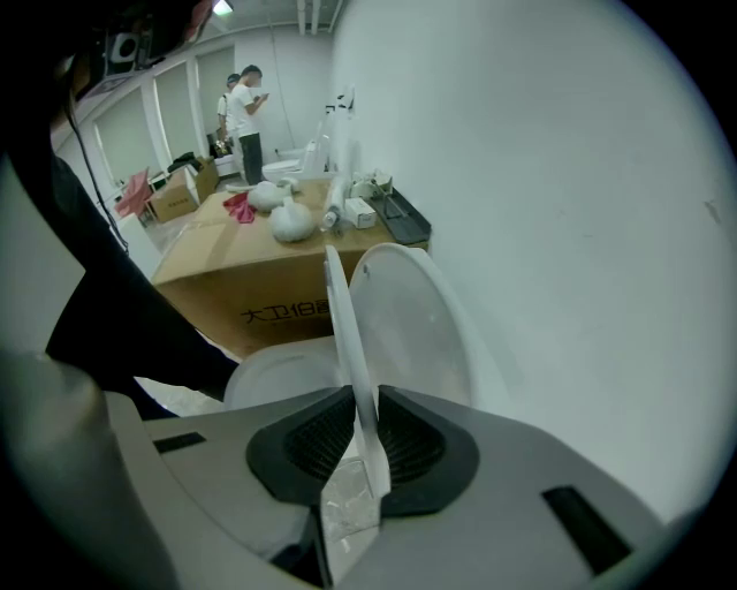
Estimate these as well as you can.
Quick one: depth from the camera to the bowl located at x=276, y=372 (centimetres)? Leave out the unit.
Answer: 50.9
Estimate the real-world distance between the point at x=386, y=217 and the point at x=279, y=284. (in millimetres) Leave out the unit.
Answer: 387
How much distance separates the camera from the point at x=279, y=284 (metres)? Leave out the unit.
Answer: 0.453
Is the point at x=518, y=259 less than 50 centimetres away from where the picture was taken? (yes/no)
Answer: Yes
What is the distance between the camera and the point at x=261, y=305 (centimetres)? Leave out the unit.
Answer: 49.6
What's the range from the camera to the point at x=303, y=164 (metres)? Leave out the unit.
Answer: 1.526
